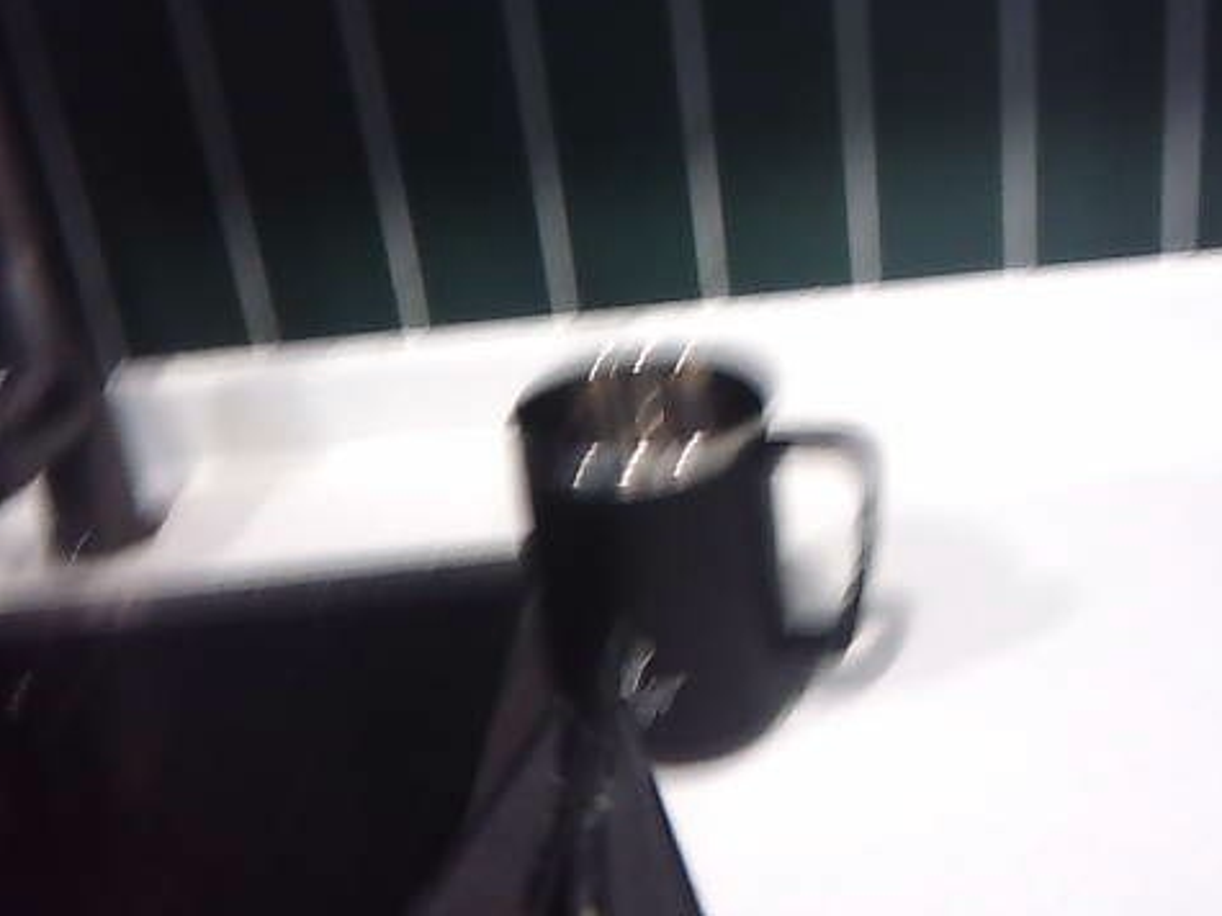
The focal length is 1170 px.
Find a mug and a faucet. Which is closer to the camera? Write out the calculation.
Mug: pixel (649, 451), depth ≈ 39.7 cm
Faucet: pixel (19, 428), depth ≈ 48.2 cm
Depths: 39.7 < 48.2
Answer: mug
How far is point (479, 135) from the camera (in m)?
0.567
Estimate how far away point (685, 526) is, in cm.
32.4
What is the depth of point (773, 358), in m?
0.595
